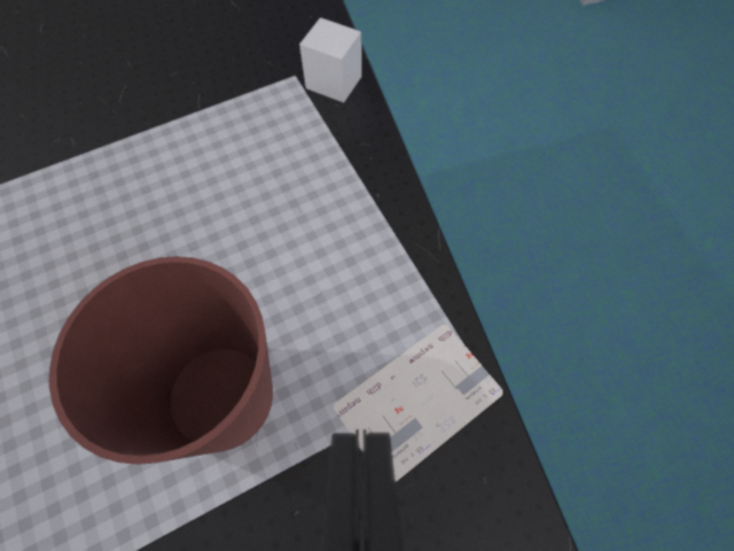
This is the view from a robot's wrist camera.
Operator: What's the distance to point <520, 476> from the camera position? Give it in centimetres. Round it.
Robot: 27 cm
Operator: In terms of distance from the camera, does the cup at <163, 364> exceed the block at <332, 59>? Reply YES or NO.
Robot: NO
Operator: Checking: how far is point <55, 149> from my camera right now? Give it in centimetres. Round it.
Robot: 36 cm
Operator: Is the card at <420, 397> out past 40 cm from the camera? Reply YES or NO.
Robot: NO
